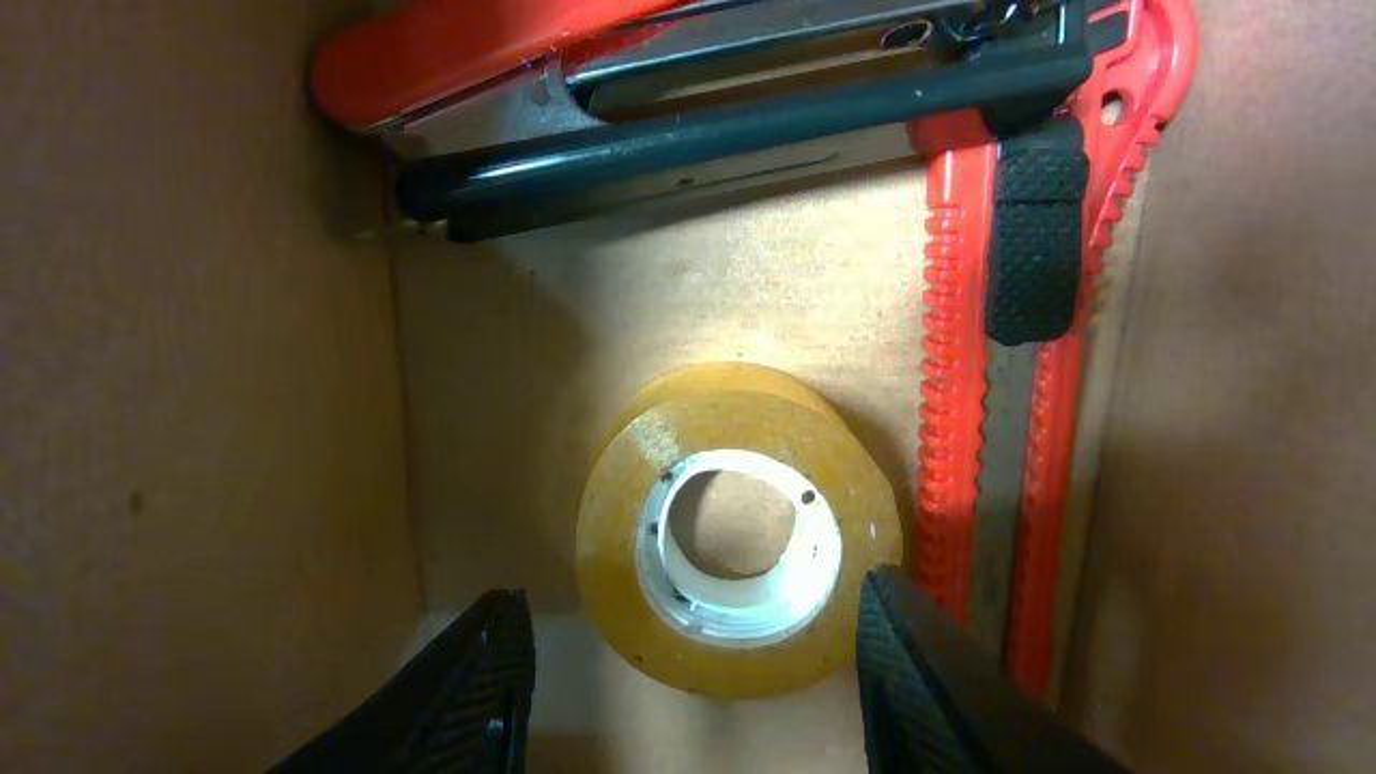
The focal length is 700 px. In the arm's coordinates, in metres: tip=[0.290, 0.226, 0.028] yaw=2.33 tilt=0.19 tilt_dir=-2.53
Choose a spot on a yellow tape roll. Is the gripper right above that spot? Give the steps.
Yellow tape roll: at (738, 637)
Spot straight below the gripper: (677, 553)
Error right in the picture: about 0.010 m
Error up in the picture: about -0.011 m
Picture right, in the arm's axes = (cos(yaw), sin(yaw)) = (cos(2.33), sin(2.33)) = (-0.688, 0.725)
Picture up, in the arm's axes = (-sin(yaw), cos(yaw)) = (-0.725, -0.688)
Move = error right * picture right + error up * picture up = 0.010 * (-0.688, 0.725) + (-0.011) * (-0.725, -0.688) = (0.001, 0.015) m
New position = tip + move = (0.290, 0.226) + (0.001, 0.015) = (0.291, 0.241) m
Distance to move = sqrt(0.001^2 + 0.015^2) = 0.015 m
Lined up (within 0.02 m)? 0.015 < 0.02, so yes
